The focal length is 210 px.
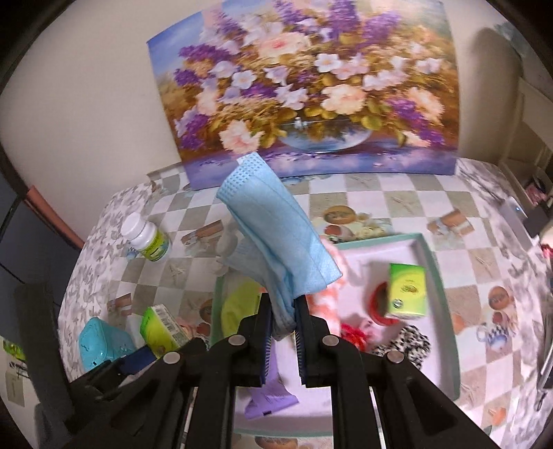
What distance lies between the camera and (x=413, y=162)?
32.9 centimetres

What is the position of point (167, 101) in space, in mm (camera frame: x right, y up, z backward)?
(-232, 294, -319)

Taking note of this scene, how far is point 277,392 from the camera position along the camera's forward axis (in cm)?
18.6

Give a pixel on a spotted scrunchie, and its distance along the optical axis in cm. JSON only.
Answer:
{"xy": [408, 342], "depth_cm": 18.5}

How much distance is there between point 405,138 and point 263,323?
393mm

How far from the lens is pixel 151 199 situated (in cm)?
50.8

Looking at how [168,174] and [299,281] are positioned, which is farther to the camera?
[168,174]

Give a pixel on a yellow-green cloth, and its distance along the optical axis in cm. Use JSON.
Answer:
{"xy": [238, 304], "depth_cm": 25.1}

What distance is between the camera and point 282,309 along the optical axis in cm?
11.1

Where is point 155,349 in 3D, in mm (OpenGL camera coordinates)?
(-116, -98, -154)

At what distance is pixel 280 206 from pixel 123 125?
0.64 meters

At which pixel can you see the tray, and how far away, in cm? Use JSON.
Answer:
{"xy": [430, 256], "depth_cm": 22.8}

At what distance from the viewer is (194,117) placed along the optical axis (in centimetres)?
34.3

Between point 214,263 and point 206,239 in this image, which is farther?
point 206,239

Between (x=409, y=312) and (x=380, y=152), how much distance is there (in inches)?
11.32

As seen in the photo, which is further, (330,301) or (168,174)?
(168,174)

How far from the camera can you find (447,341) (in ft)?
0.58

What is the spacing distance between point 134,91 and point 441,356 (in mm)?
794

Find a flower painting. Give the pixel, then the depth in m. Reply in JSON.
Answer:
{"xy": [308, 86], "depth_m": 0.284}

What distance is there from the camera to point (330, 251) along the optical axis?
202 millimetres

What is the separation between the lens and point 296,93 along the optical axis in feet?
0.97

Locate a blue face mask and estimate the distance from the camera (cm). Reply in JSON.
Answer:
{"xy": [277, 235], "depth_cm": 11.7}
